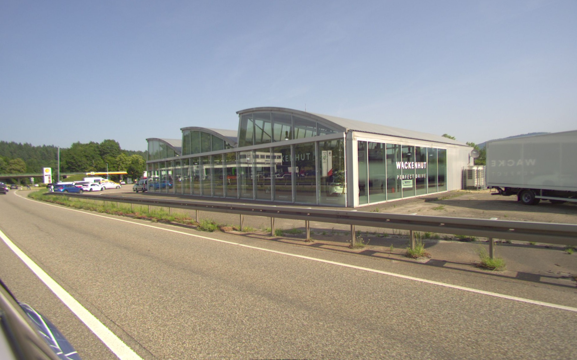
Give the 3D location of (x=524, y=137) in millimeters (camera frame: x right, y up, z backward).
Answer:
(12276, 2063, -15283)

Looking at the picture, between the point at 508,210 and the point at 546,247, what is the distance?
8.51 meters

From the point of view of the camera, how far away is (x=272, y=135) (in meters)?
20.1

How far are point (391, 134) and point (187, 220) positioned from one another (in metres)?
13.7

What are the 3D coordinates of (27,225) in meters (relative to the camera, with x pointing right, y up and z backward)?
(-9.80, -1.72, -11.46)

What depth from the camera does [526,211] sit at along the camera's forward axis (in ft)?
42.9

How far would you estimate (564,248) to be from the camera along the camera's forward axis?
245 inches

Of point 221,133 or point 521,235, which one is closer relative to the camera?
point 521,235

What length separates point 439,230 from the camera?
5314 millimetres

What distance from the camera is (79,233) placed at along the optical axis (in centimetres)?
915

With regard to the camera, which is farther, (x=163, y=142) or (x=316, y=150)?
(x=163, y=142)

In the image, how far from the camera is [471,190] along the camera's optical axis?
25559 mm

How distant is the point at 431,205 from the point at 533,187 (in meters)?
4.64

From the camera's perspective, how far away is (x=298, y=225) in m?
10.8

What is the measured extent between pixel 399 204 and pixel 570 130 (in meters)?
7.86

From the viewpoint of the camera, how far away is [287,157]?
19.3 m

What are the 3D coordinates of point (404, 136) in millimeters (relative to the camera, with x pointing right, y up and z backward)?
(8058, 2761, -20099)

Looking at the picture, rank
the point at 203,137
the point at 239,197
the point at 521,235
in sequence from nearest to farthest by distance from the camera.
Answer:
1. the point at 521,235
2. the point at 239,197
3. the point at 203,137

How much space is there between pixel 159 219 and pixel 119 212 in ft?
14.0

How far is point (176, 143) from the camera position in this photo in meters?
33.5

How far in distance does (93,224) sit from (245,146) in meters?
13.4

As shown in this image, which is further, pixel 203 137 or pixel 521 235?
pixel 203 137

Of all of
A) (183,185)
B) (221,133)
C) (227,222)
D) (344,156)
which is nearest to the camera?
(227,222)
